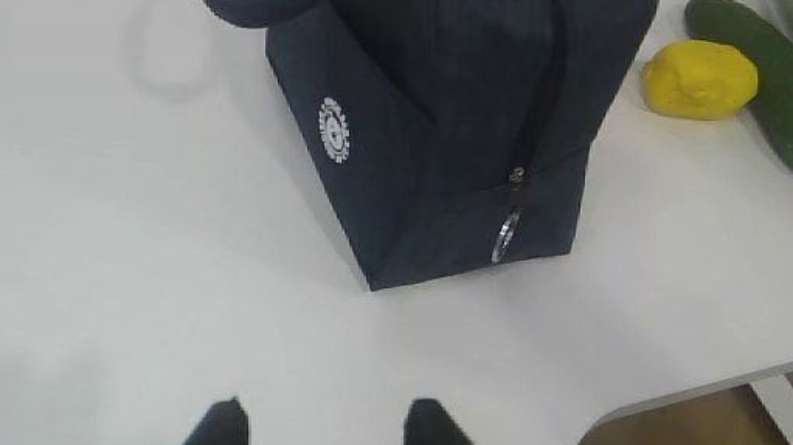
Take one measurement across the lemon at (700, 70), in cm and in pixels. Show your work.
Real size ≈ 5.0 cm
Edge pixels: (700, 41), (700, 118)
Apparent size = 118 − 41 = 77 px
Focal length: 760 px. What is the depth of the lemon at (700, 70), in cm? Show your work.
Distance = focal length × real size / apparent size = 760 × 5.0 / 77 = 49.4 cm
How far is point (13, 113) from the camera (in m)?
0.506
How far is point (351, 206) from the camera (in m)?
0.429
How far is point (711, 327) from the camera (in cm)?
43.7
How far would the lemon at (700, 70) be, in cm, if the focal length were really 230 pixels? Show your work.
Distance = focal length × real size / apparent size = 230 × 5.0 / 77 = 14.9 cm
